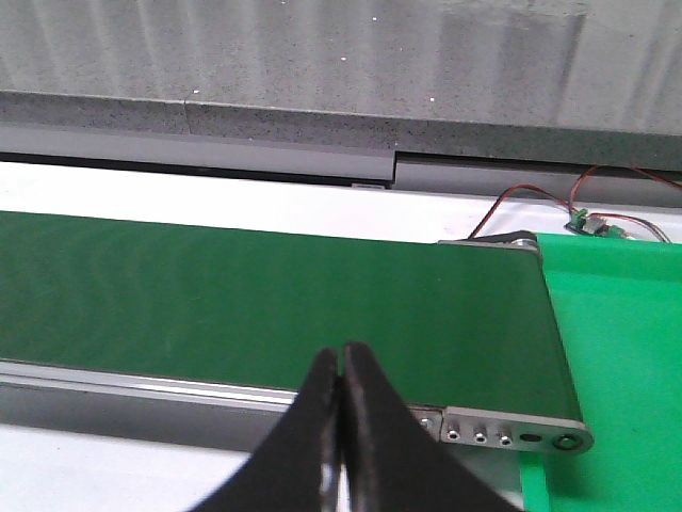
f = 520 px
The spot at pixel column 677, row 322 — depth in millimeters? 439
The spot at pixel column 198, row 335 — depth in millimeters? 343
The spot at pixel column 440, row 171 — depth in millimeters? 591
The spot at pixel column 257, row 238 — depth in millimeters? 423
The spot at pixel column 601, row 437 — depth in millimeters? 356
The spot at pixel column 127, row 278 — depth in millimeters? 386
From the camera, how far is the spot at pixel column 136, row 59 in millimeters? 670
